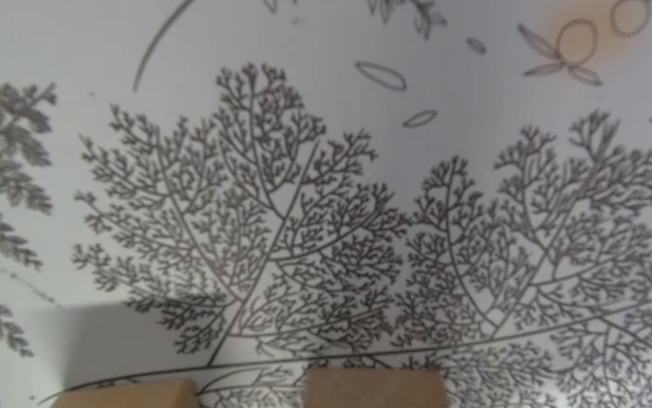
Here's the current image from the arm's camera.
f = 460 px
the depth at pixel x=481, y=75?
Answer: 7.6 centimetres.
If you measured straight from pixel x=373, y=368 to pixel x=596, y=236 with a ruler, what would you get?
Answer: 5.2 centimetres.
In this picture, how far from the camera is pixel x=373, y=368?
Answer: 9.8 centimetres.
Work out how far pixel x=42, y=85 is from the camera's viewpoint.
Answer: 8.1 centimetres.
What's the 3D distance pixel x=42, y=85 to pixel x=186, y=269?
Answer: 3.7 centimetres.
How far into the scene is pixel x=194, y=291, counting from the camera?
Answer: 9.3 centimetres.
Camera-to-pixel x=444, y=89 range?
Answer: 7.7 centimetres.
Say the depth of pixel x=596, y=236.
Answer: 8.5 centimetres.
